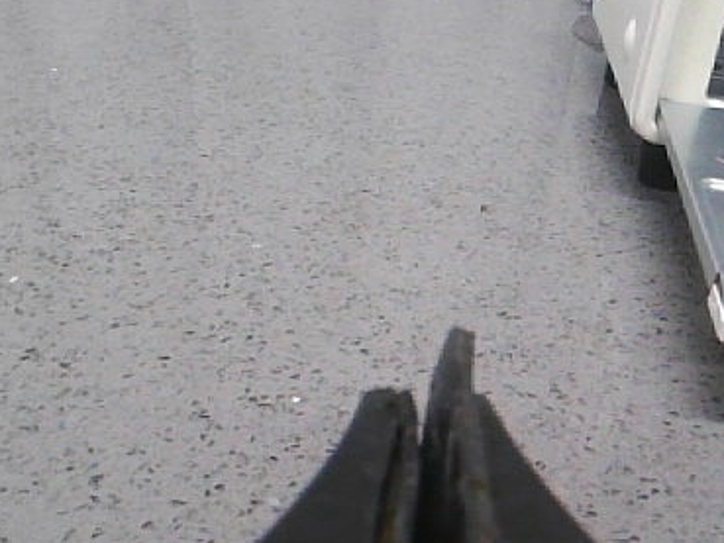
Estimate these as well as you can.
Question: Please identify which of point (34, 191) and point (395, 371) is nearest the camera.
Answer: Point (395, 371)

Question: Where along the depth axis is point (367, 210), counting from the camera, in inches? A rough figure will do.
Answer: 14 inches

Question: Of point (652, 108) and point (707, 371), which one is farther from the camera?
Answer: Point (652, 108)

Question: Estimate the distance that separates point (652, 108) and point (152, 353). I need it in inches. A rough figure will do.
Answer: 9 inches

